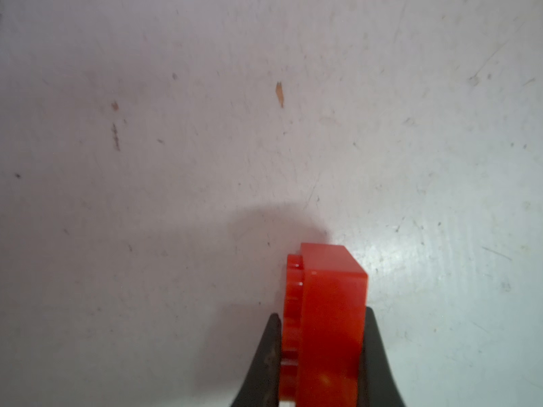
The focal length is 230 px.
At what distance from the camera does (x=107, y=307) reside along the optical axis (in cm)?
10.4

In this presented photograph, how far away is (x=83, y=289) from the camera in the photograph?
0.103m

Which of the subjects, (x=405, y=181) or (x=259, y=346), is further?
(x=405, y=181)

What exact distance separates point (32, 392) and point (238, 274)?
9.5cm

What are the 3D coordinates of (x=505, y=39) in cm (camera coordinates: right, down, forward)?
(11.2, -7.3, 9.7)

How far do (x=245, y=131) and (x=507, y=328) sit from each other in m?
0.163

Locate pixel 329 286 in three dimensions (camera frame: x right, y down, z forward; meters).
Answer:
(0.018, 0.024, 0.070)

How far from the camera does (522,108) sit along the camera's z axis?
0.100 meters

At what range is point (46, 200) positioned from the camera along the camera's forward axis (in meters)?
0.100

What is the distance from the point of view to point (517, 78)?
0.324ft

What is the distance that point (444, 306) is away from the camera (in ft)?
0.353

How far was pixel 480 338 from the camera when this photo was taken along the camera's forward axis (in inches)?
4.32

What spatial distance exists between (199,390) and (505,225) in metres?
0.166

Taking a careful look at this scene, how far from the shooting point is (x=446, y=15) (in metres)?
0.095

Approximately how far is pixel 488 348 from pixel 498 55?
0.139 metres

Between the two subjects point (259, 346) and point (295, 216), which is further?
point (295, 216)

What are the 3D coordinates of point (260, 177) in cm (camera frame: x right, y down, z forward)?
(-0.4, -1.0, 10.0)

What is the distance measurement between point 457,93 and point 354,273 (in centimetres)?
9.7

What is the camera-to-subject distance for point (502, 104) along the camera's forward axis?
0.326 feet

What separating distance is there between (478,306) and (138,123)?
0.588 feet

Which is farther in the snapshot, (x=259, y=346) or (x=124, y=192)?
(x=124, y=192)
